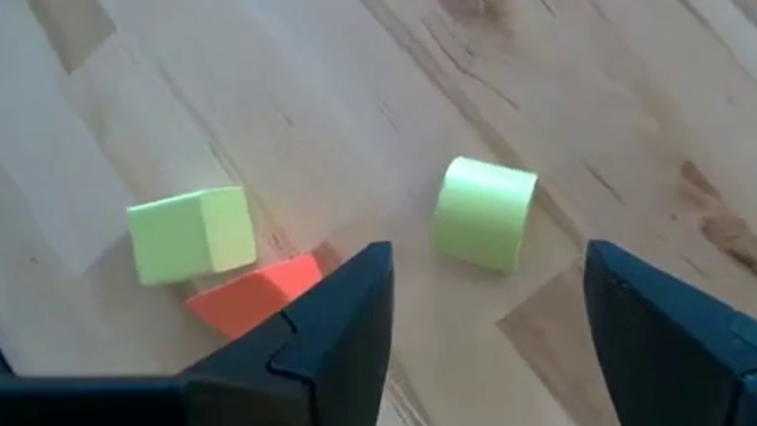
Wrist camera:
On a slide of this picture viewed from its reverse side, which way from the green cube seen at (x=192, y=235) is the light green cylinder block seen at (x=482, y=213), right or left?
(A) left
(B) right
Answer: A
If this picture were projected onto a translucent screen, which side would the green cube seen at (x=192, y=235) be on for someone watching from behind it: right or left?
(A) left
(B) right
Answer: B
